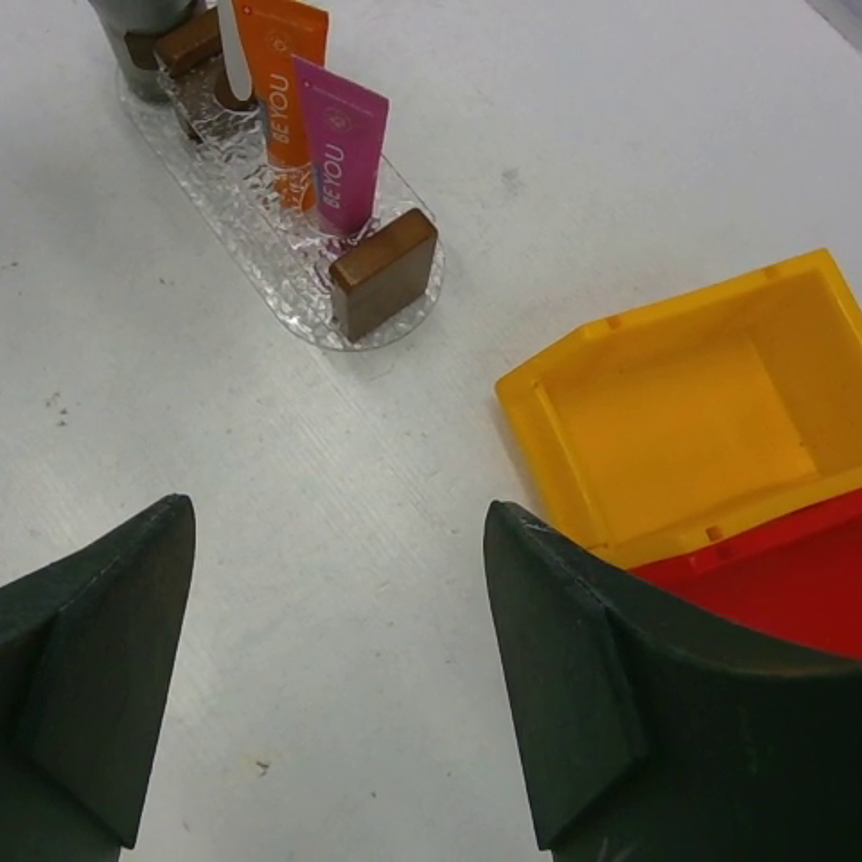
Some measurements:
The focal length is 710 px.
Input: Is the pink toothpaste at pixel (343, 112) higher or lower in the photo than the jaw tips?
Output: Higher
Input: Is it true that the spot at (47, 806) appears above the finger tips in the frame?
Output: No
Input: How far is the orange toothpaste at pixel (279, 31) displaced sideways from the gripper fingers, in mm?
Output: Left: 29 millimeters
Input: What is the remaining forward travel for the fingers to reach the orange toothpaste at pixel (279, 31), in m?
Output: 0.258 meters
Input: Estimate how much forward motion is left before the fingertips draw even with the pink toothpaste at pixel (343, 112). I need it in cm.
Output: 21.9 centimeters
